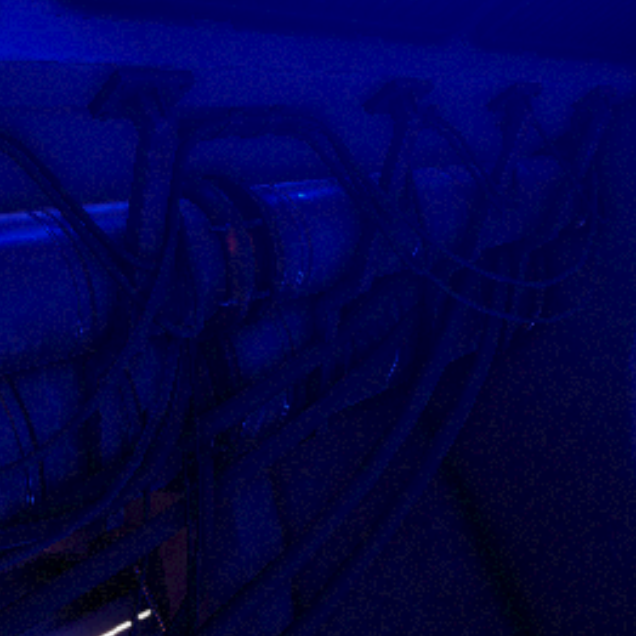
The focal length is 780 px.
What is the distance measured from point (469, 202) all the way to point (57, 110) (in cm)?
387

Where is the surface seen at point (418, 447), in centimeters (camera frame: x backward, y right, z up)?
(-1110, 152, -192)

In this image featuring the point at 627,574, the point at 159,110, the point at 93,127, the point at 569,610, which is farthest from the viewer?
the point at 569,610

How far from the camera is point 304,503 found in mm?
9650

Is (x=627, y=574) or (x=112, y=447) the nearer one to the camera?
(x=112, y=447)

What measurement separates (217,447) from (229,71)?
300cm

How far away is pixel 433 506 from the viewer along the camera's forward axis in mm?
10828

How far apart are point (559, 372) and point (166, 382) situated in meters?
6.56

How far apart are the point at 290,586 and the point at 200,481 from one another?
403 cm

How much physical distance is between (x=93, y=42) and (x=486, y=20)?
10.2 ft

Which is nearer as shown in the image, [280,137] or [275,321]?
[280,137]

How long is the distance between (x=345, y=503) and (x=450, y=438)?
1574 millimetres

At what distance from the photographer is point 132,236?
175 inches

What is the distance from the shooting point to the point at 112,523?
18.3 ft

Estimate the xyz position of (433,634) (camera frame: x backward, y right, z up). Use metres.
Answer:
(-9.96, 1.56, -4.26)

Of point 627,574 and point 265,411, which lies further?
point 627,574

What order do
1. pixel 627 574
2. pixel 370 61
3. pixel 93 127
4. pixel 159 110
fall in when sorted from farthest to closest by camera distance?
pixel 627 574 → pixel 370 61 → pixel 93 127 → pixel 159 110

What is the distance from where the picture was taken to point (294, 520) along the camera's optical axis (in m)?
9.48

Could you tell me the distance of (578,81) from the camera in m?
6.97

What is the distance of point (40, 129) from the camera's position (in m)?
4.42

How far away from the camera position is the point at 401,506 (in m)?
6.30

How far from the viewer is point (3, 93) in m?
3.84

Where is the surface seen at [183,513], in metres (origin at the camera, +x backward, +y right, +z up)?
(-5.50, -0.87, -1.36)
